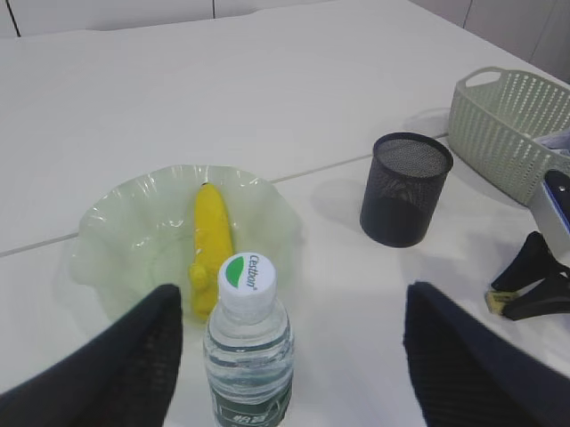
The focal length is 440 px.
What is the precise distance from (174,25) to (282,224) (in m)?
0.682

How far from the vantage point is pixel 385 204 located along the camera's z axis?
0.468 m

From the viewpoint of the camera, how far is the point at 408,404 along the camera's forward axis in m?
0.367

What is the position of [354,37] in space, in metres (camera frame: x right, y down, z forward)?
(0.148, -0.347, 0.949)

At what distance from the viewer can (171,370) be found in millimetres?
110

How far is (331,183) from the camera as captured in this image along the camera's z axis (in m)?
0.580

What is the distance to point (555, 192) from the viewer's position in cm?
36.3

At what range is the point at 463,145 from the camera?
2.014 feet

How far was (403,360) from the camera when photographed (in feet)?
1.299

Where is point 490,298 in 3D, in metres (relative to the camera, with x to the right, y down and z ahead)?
(0.205, 0.101, 0.444)

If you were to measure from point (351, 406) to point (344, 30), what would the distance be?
2.701 ft

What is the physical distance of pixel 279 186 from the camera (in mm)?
570

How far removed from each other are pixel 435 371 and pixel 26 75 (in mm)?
854

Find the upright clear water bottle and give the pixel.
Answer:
[246, 356]

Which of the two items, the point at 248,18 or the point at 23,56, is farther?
the point at 248,18

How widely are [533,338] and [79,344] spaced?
419mm

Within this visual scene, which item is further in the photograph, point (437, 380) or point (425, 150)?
point (425, 150)

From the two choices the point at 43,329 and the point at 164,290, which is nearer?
the point at 164,290
